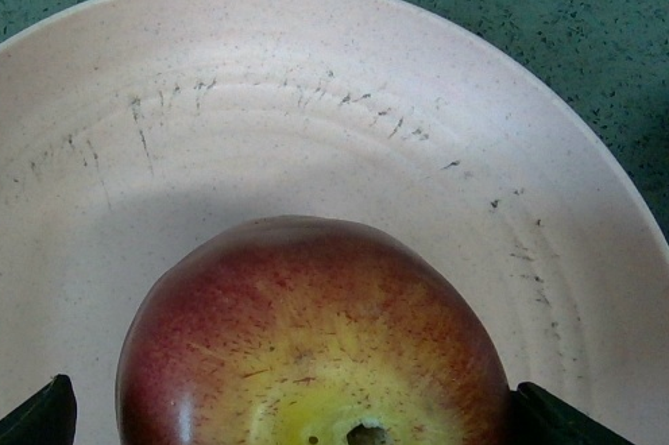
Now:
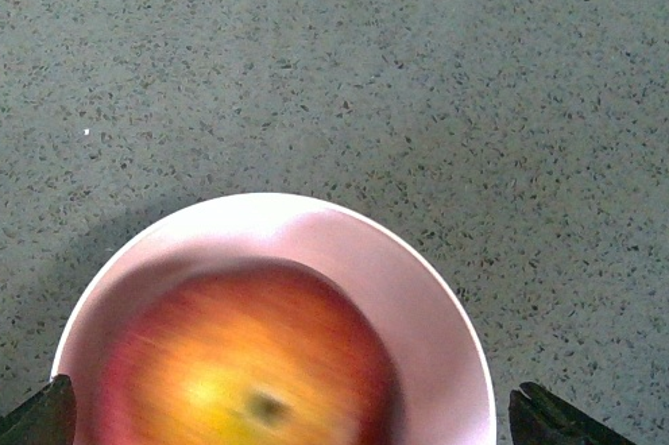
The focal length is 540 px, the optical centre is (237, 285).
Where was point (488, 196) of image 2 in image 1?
out of view
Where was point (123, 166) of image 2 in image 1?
out of view
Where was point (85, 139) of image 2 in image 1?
out of view
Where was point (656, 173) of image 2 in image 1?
out of view
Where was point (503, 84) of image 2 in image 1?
out of view
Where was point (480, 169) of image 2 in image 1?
out of view
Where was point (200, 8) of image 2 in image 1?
out of view
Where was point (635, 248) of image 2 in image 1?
out of view
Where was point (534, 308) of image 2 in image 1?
out of view
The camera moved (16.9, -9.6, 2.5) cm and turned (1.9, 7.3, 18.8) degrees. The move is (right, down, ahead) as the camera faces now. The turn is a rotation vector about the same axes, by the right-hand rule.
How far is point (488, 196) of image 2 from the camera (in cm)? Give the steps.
In image 1: out of view, so can't triangulate
Depth ≈ 21.1 cm
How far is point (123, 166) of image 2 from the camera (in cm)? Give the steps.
In image 1: out of view, so can't triangulate
Depth ≈ 20.3 cm
